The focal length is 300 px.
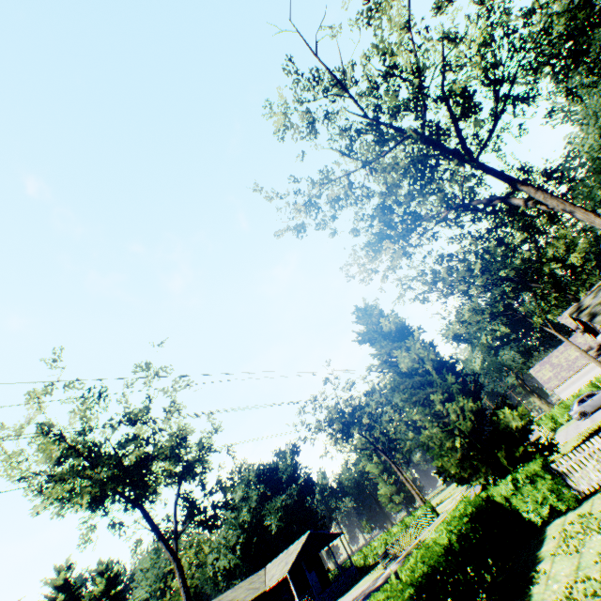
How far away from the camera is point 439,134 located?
14.7 metres

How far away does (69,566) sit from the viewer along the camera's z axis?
5150 centimetres

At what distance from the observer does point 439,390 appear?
19547mm

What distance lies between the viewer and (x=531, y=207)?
15609 mm

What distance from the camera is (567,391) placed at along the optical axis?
4759cm

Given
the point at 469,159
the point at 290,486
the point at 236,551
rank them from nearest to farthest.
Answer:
the point at 469,159
the point at 236,551
the point at 290,486

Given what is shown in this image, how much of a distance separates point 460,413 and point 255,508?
52.2 meters

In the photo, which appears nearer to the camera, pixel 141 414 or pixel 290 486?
pixel 141 414

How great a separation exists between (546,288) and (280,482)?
53.9 meters

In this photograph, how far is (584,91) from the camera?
24.9 metres

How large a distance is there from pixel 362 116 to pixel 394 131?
10.7 ft

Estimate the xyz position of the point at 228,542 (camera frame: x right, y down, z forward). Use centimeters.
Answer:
(-1198, 4033, 5012)

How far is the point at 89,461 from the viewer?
72.4ft

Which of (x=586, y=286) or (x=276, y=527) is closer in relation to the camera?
(x=276, y=527)

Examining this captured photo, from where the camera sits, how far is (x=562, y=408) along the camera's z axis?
37.0m

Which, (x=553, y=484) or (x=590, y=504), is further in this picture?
(x=553, y=484)

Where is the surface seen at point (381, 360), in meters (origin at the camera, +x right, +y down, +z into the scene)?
(6.22, 4.57, 23.02)

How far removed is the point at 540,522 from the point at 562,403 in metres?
34.2

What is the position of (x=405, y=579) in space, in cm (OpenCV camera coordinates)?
(271, 722, 777)

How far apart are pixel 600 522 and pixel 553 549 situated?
166cm

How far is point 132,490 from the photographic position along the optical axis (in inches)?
819

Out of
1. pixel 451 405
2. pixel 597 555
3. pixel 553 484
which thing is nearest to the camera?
pixel 597 555

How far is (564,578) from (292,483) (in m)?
58.1
